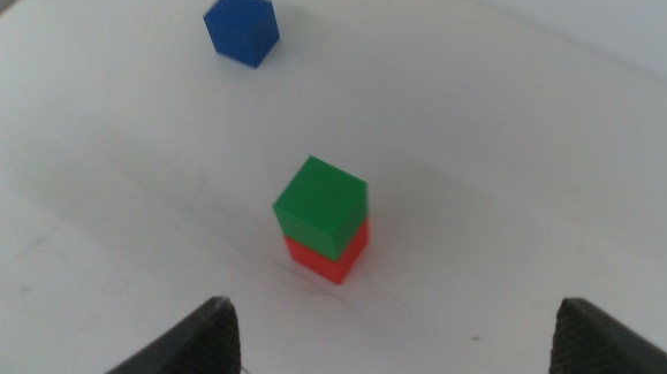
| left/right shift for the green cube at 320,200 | 3.9 cm left |
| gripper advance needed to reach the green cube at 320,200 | 23.7 cm |
